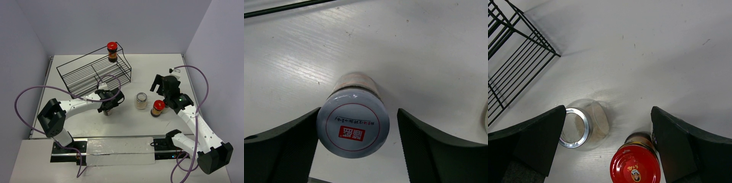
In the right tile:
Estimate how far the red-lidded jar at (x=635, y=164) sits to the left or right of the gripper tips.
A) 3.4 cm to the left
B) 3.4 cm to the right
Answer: B)
